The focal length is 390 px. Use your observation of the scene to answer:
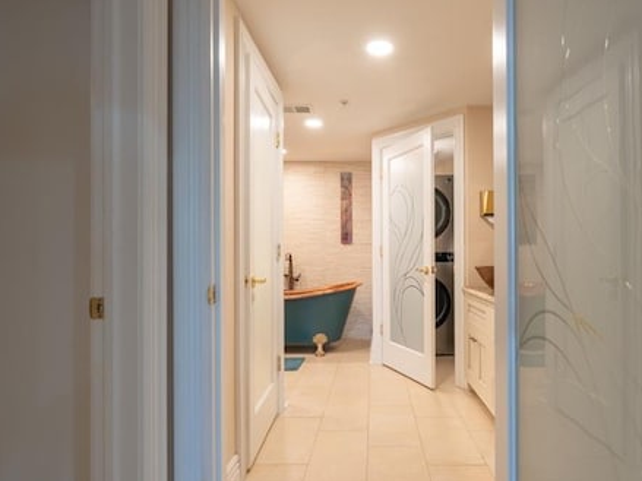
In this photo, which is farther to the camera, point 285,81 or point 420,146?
point 420,146

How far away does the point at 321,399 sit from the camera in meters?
2.95

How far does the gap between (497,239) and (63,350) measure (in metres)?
1.44

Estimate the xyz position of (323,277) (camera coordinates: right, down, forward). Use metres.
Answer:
(0.07, 0.50, 5.25)

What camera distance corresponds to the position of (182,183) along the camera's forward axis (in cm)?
125

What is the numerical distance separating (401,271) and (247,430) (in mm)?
2072

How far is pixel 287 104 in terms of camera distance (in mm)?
3218

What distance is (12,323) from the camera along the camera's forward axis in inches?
56.1

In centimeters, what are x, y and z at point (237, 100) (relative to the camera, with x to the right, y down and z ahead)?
(-38, -67, 197)

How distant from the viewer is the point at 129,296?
1.10m

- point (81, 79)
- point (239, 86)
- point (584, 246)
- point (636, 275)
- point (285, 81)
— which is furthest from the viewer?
point (285, 81)

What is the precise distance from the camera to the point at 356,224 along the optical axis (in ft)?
17.1

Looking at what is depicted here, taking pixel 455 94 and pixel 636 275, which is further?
pixel 455 94

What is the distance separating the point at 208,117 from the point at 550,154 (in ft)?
3.23

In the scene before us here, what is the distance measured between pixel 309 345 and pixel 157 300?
3639 millimetres

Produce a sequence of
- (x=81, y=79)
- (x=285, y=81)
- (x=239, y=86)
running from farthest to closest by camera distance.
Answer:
(x=285, y=81), (x=239, y=86), (x=81, y=79)

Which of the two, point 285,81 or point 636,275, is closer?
point 636,275

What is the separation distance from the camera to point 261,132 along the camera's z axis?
2393mm

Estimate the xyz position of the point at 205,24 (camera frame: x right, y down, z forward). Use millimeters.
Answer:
(-341, -659, 1266)

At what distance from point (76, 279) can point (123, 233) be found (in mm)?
437

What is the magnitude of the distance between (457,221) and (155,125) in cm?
264

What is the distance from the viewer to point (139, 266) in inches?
43.6

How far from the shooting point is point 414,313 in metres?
3.41
